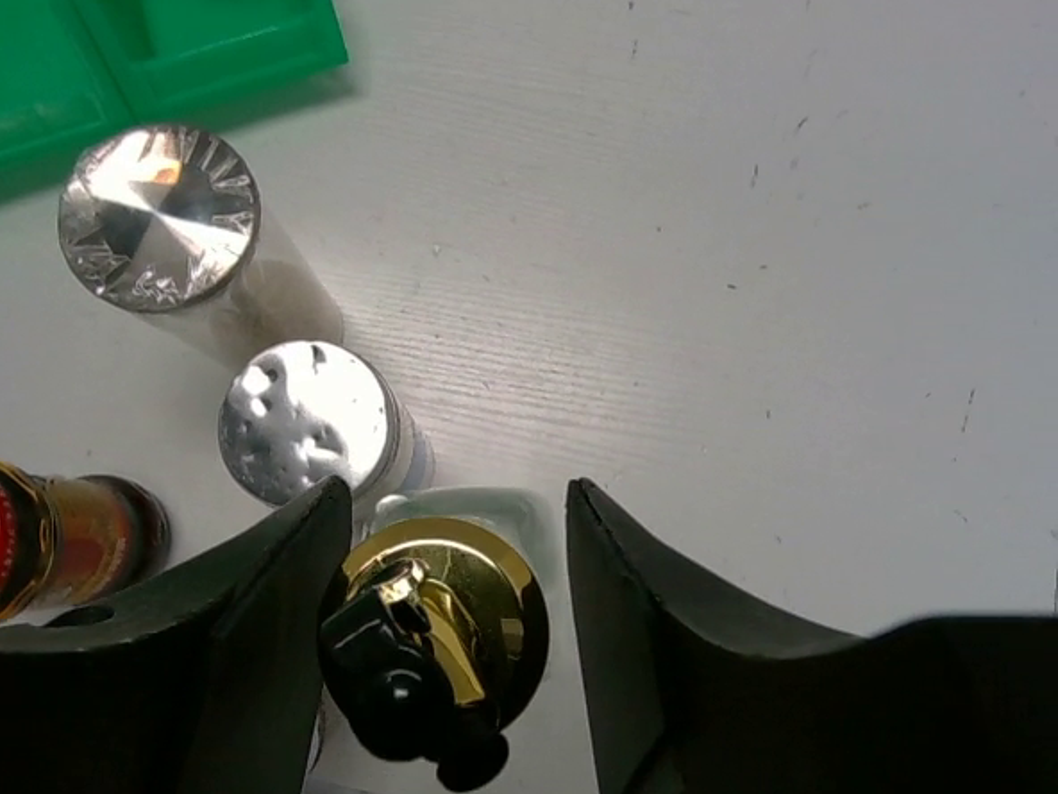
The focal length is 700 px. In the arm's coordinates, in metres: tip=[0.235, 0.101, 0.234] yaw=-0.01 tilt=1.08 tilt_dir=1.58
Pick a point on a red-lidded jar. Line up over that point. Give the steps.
Red-lidded jar: at (11, 539)
Spot straight below the gripper: (484, 528)
Error right in the image ≈ -0.164 m
Error up in the image ≈ -0.010 m
Image right, in the arm's axes = (cos(yaw), sin(yaw)) = (cos(-0.01), sin(-0.01)) = (1.000, -0.010)
Image up, in the arm's axes = (-sin(yaw), cos(yaw)) = (0.010, 1.000)
Move = error right × image right + error up × image up = -0.164 × (1.000, -0.010) + (-0.010) × (0.010, 1.000) = (-0.164, -0.008) m
Goal = tip + move = (0.235, 0.101) + (-0.164, -0.008) = (0.071, 0.093) m
Distance to move = √((-0.164)² + (-0.008)²) = 0.164 m
Lined up already (within 0.02 m)? 0.164 ≥ 0.02, so no
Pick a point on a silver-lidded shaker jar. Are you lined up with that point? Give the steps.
Silver-lidded shaker jar: at (167, 233)
Spot straight below the gripper: (484, 528)
Error right in the image ≈ -0.104 m
Error up in the image ≈ 0.092 m
Image right, in the arm's axes = (cos(yaw), sin(yaw)) = (cos(-0.01), sin(-0.01)) = (1.000, -0.010)
Image up, in the arm's axes = (-sin(yaw), cos(yaw)) = (0.010, 1.000)
Move = error right × image right + error up × image up = -0.104 × (1.000, -0.010) + 0.092 × (0.010, 1.000) = (-0.103, 0.093) m
Goal = tip + move = (0.235, 0.101) + (-0.103, 0.093) = (0.132, 0.194) m
Distance to move = √((-0.103)² + 0.093²) = 0.139 m
Lined up (within 0.02 m)? 0.139 ≥ 0.02, so no
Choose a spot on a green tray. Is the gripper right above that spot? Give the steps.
Green tray: at (34, 65)
Spot straight below the gripper: (484, 528)
Error right in the image ≈ -0.270 m
Error up in the image ≈ 0.267 m
Image right, in the arm's axes = (cos(yaw), sin(yaw)) = (cos(-0.01), sin(-0.01)) = (1.000, -0.010)
Image up, in the arm's axes = (-sin(yaw), cos(yaw)) = (0.010, 1.000)
Move = error right × image right + error up × image up = -0.270 × (1.000, -0.010) + 0.267 × (0.010, 1.000) = (-0.267, 0.270) m
Goal = tip + move = (0.235, 0.101) + (-0.267, 0.270) = (-0.032, 0.371) m
Distance to move = √((-0.267)² + 0.270²) = 0.380 m
Lined up (within 0.02 m)? 0.380 ≥ 0.02, so no
